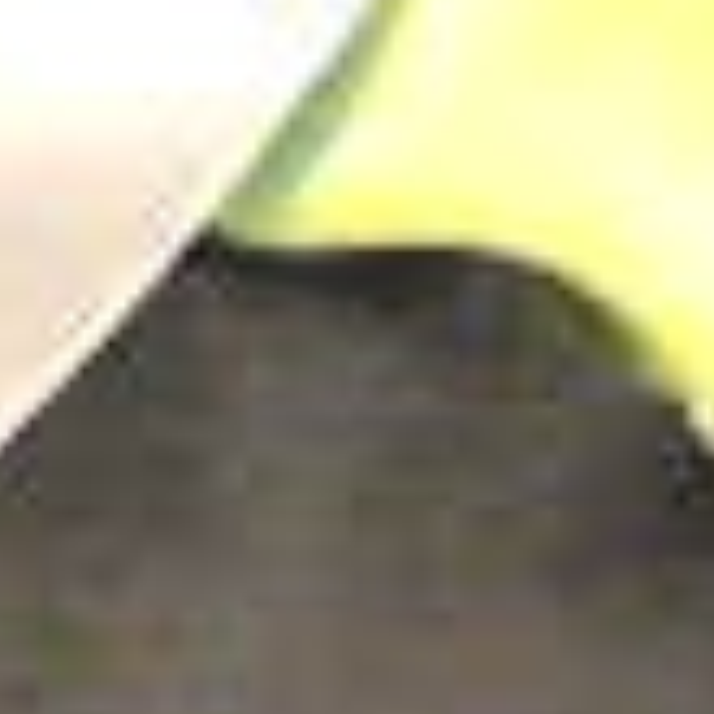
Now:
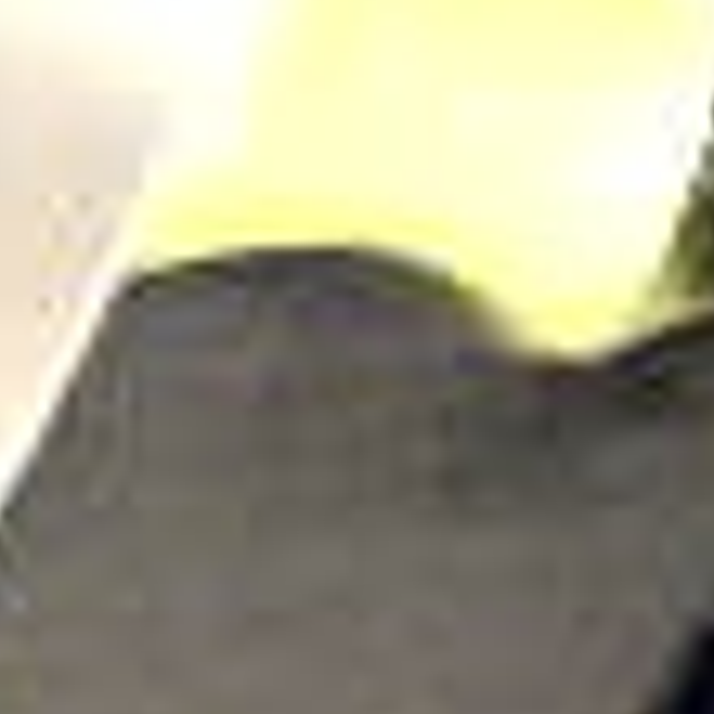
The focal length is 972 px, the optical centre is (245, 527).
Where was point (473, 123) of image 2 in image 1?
[628, 148]
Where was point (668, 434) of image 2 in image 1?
out of view
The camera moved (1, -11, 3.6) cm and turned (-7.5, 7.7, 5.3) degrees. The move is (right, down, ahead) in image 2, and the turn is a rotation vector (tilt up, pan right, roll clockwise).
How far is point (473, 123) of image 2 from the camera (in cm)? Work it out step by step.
Same point in image 1: (628, 148)
Lens distortion: too large to triangulate
Depth by eye ≈ 57.4 cm
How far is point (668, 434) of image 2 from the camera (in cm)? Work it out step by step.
Same point in image 1: out of view, so can't triangulate
Depth by eye ≈ 183.4 cm
